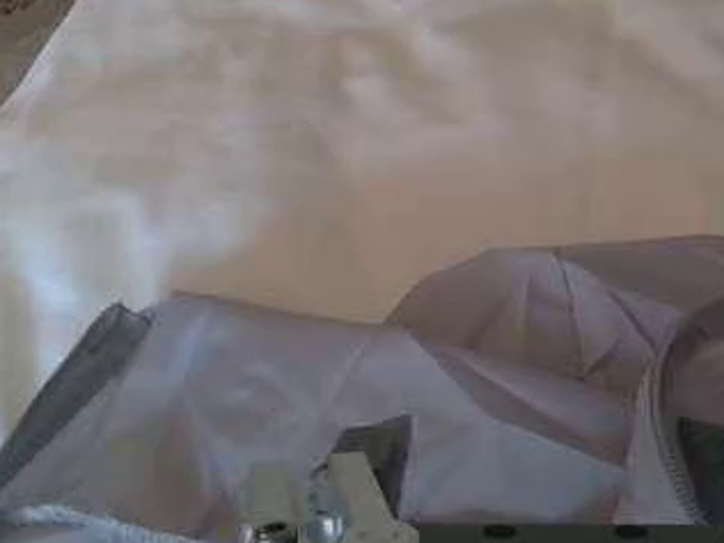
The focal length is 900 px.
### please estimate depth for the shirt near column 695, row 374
25.4 centimeters

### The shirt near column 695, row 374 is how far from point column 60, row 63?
48.7 centimeters

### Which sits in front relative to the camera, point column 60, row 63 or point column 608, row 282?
point column 608, row 282

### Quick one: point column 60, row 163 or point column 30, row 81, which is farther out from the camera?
point column 30, row 81

